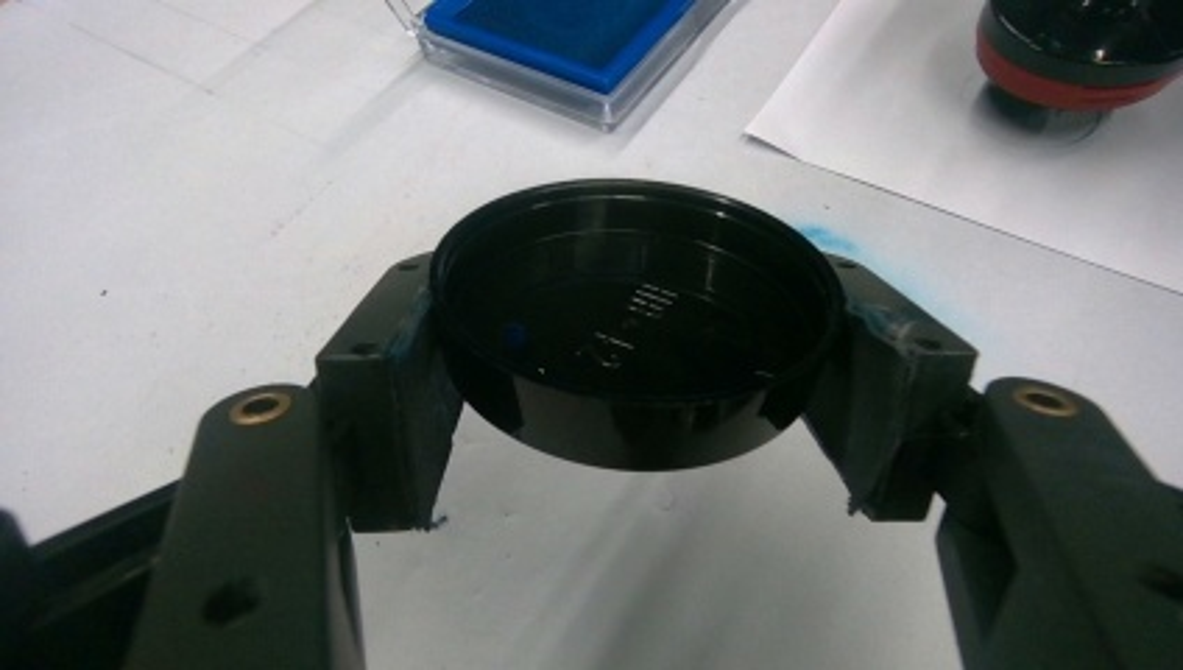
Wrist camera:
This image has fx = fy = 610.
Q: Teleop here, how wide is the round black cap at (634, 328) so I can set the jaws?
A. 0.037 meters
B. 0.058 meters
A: B
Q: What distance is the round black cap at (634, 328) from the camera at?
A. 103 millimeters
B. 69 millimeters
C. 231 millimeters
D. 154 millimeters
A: A
